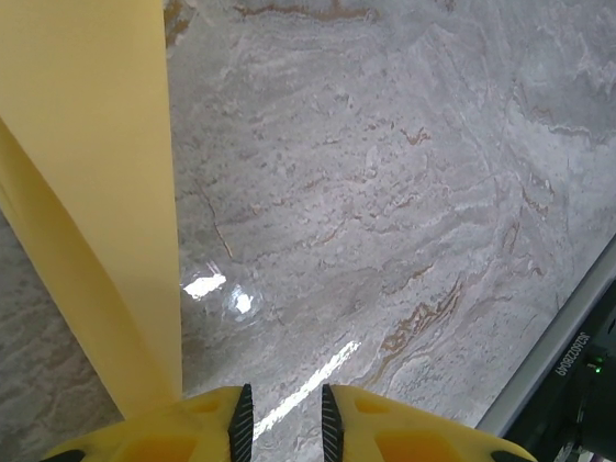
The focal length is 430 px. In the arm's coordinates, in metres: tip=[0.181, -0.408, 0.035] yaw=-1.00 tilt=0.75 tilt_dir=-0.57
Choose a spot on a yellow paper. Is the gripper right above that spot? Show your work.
Yellow paper: pixel (45, 72)
Where the gripper would land: (233, 374)
Gap right in the image: about -0.039 m
Gap up in the image: about 0.065 m
Image right, in the arm's axes = (cos(yaw), sin(yaw)) = (cos(-1.00), sin(-1.00)) = (0.540, -0.841)
Image up, in the arm's axes = (-sin(yaw), cos(yaw)) = (0.841, 0.540)
Move = gap right * image right + gap up * image up = -0.039 * (0.540, -0.841) + 0.065 * (0.841, 0.540) = (0.034, 0.068) m
New position = tip + move = (0.181, -0.408) + (0.034, 0.068) = (0.215, -0.340) m
Length of the move = sqrt(0.034^2 + 0.068^2) = 0.076 m
Lined up (within 0.02 m)? 0.076 >= 0.02, so no
